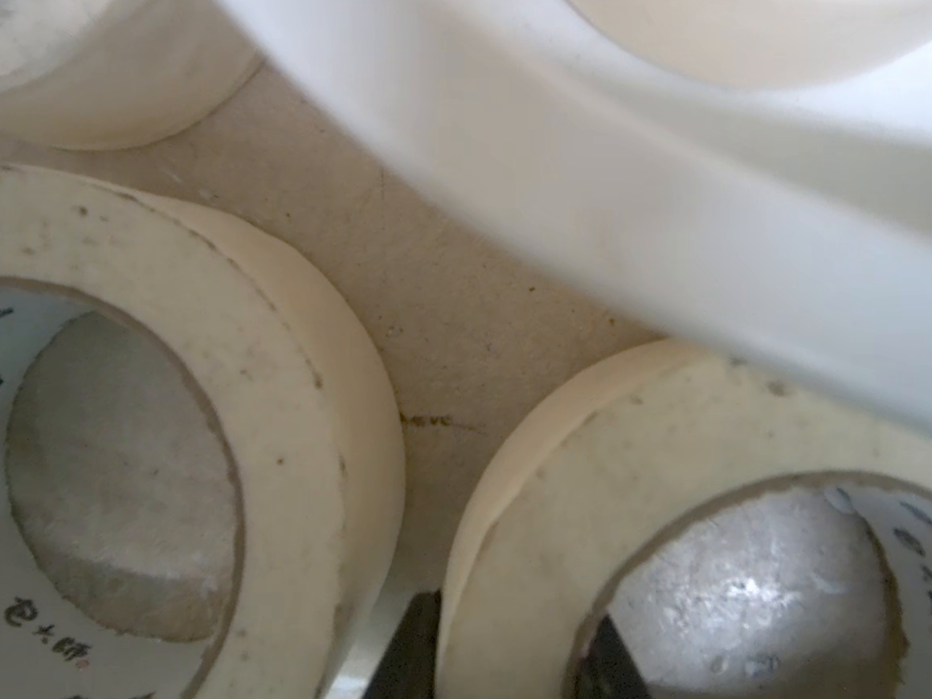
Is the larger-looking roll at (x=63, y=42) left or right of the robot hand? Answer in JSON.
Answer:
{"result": "left"}
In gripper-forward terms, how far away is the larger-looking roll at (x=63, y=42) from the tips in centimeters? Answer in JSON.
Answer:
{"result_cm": 3.7}
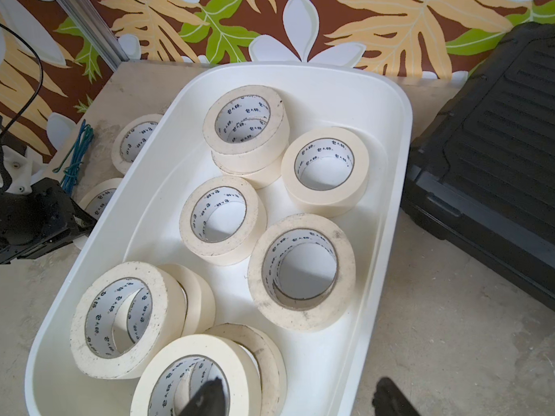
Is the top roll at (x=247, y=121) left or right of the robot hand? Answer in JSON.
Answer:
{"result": "left"}
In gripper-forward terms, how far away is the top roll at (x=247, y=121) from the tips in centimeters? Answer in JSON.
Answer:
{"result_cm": 38.8}
